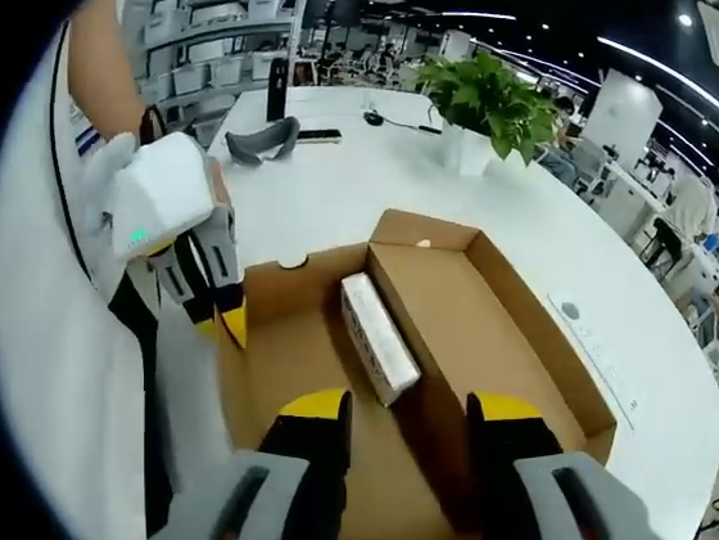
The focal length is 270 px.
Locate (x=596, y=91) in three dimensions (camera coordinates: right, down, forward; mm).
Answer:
(4260, -3480, 2752)

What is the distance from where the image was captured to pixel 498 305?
28.1 centimetres

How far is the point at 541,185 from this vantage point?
0.702 metres

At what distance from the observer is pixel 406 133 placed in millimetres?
798

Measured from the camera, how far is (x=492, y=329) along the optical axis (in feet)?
0.788

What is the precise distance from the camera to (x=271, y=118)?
2.469 feet

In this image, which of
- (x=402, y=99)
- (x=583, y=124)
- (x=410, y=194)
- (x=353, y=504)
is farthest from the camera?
(x=583, y=124)

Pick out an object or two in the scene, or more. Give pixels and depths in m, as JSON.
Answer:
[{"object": "small white packet", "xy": [379, 336], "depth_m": 0.221}, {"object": "shoe box", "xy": [482, 319], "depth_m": 0.246}, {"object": "white table", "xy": [353, 190], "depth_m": 0.498}, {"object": "potted plant", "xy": [488, 107], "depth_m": 0.456}]

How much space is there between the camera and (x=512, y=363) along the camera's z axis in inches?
8.48

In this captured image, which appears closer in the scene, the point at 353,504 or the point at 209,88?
the point at 353,504

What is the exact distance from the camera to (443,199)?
518 mm

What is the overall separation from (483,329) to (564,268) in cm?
34.4

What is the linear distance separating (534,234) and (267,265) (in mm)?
523

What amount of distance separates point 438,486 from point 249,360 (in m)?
0.221

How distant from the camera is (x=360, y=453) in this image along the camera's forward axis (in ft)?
0.672

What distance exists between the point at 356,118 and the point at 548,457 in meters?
0.983

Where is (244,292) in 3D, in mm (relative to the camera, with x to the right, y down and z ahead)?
(-108, 20, 238)

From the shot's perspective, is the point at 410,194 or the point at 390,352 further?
the point at 410,194
